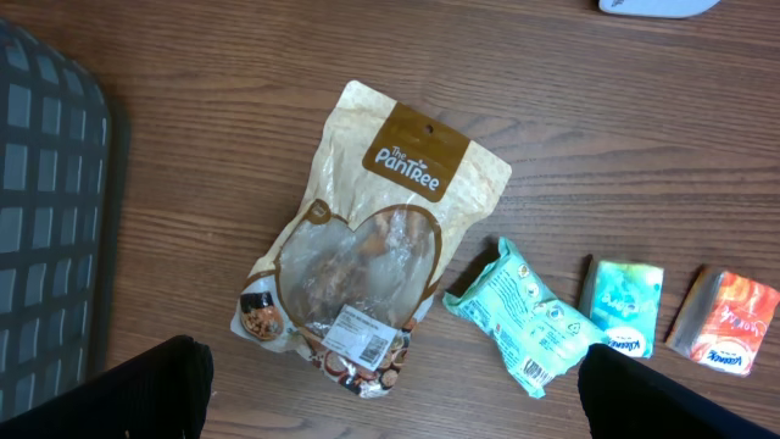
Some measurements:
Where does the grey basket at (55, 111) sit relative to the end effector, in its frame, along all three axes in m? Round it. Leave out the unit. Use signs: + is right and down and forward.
[-0.21, -0.02, 0.18]
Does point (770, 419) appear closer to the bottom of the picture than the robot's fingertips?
yes
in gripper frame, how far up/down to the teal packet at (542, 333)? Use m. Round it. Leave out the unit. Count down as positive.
0.14
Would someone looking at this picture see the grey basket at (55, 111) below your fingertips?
no
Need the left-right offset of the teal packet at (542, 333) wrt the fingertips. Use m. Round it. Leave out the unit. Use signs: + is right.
0.12
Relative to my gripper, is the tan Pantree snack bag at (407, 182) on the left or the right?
right
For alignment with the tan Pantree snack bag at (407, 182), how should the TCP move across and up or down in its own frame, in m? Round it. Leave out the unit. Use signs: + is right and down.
[0.01, 0.04]
